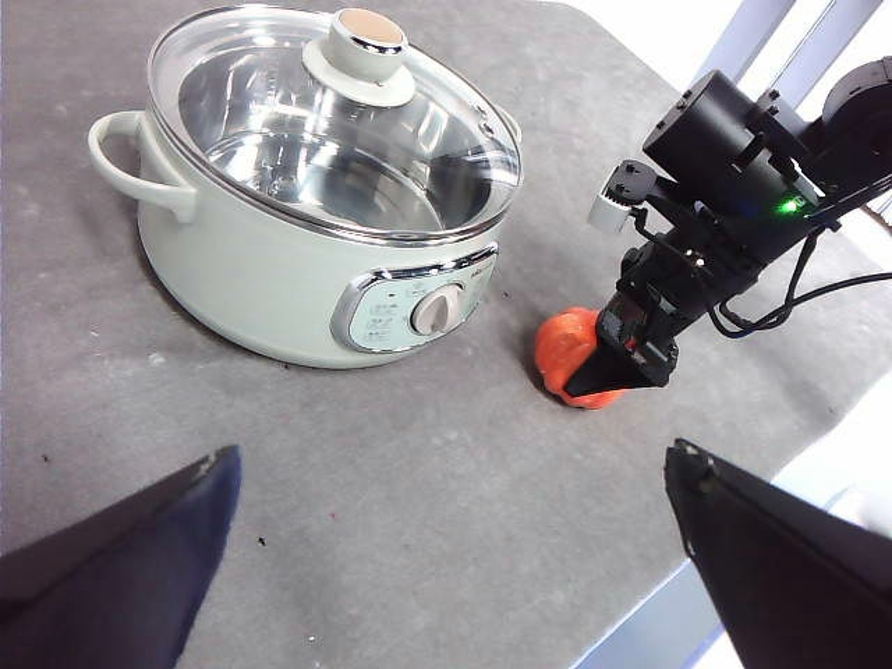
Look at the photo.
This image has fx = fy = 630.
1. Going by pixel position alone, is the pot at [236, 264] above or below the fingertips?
above
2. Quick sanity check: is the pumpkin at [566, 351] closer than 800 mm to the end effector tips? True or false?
true
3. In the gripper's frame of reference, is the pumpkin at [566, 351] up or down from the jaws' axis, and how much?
down 108 mm
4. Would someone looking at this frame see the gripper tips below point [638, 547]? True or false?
false
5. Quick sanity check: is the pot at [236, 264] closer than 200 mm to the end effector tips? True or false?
false
